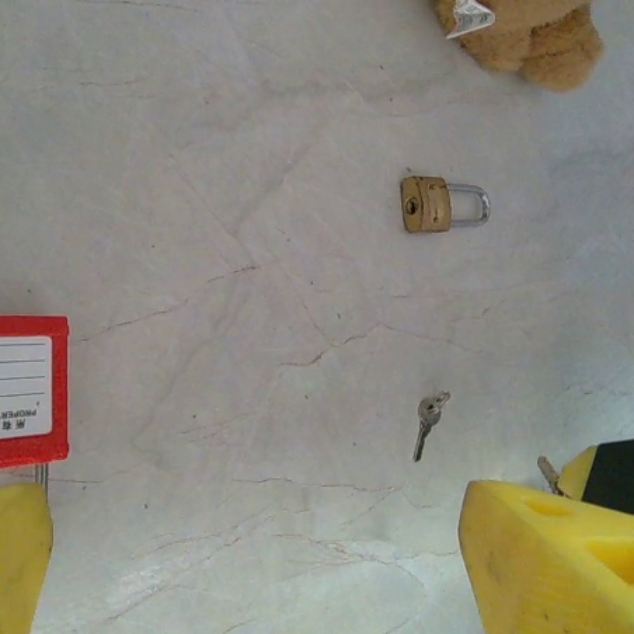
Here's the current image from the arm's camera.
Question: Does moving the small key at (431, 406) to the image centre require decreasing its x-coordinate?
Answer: Yes

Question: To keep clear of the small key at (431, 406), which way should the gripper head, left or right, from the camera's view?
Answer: Left

